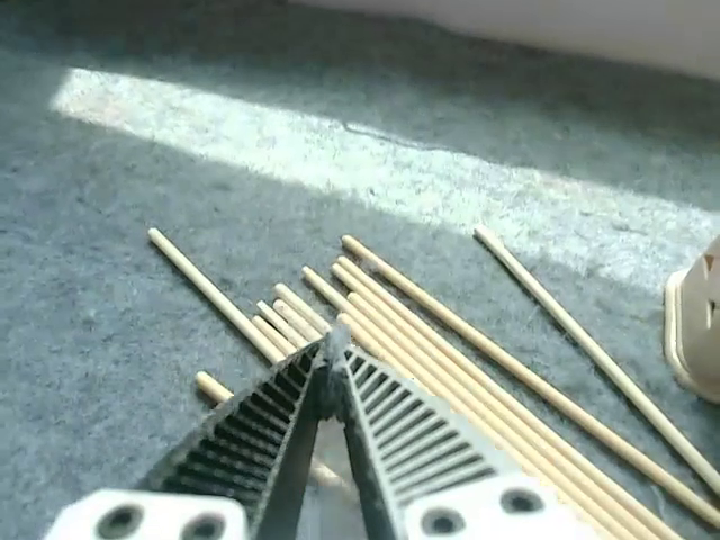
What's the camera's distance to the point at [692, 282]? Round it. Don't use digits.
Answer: Twenty-two centimetres.
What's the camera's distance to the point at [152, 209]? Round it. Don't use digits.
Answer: Twenty-seven centimetres.
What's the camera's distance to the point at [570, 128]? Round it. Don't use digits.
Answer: Thirty-three centimetres.
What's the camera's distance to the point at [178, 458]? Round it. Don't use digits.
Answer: Nine centimetres.
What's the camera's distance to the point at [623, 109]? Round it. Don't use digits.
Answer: Thirty-five centimetres.
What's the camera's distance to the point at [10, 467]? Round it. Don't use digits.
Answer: Eighteen centimetres.
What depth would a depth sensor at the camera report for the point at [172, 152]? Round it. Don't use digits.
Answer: Thirty centimetres.
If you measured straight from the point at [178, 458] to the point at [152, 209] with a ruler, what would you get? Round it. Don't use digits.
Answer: Twenty-one centimetres.
